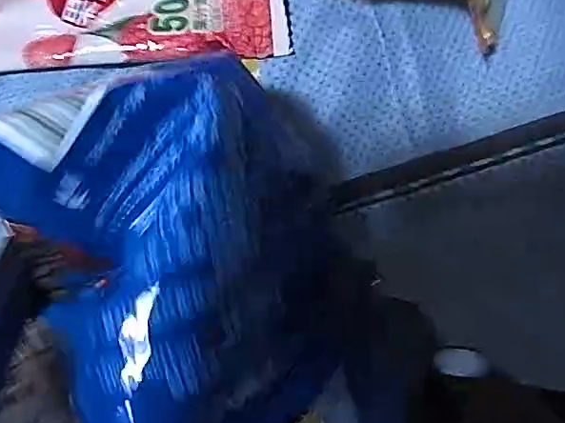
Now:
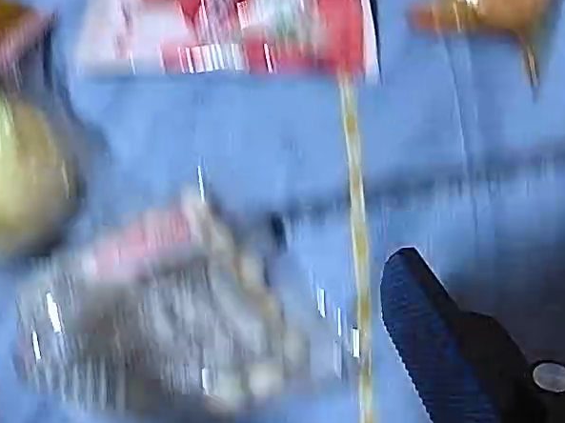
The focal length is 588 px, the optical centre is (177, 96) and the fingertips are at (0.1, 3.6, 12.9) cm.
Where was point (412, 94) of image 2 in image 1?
[336, 73]
